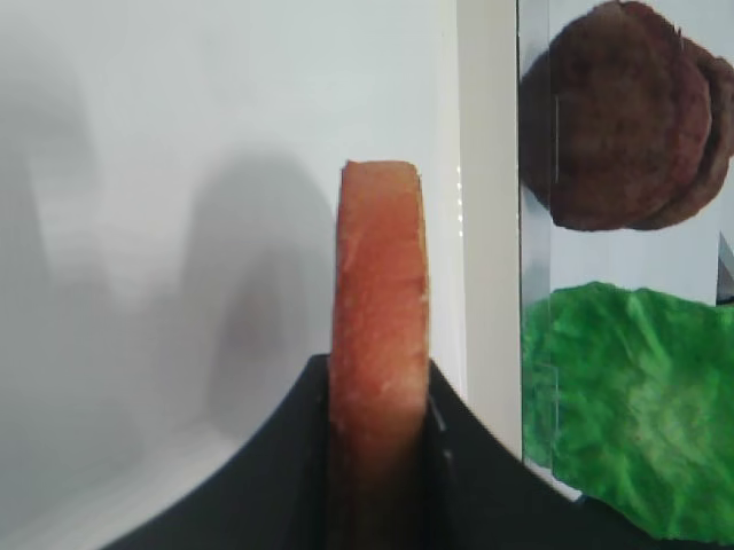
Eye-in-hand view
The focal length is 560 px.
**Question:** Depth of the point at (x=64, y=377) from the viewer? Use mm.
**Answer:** The camera is 141 mm from the point at (x=64, y=377).

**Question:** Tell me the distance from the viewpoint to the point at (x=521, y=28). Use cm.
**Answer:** About 23.6 cm from the camera.

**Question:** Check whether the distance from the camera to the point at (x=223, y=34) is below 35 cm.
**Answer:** yes

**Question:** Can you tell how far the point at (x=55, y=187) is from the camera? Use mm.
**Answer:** Maybe 137 mm.

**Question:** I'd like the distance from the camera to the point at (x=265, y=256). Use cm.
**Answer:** That's 18.1 cm.

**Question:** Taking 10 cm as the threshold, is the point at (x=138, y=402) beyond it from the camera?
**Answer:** yes

